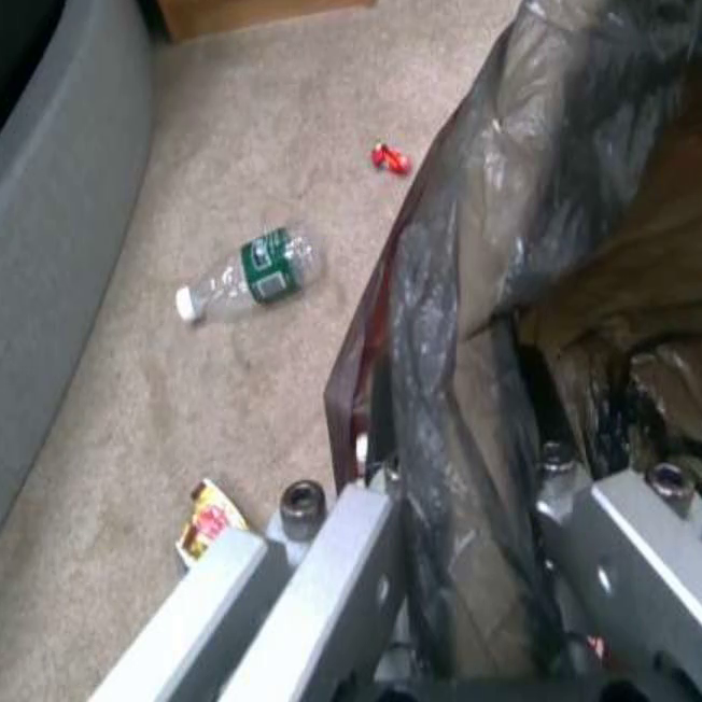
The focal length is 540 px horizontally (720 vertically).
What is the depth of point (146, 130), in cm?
88.6
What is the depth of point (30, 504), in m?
0.624
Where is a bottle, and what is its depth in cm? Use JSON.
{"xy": [277, 264], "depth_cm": 68.0}
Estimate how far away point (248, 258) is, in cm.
68.4
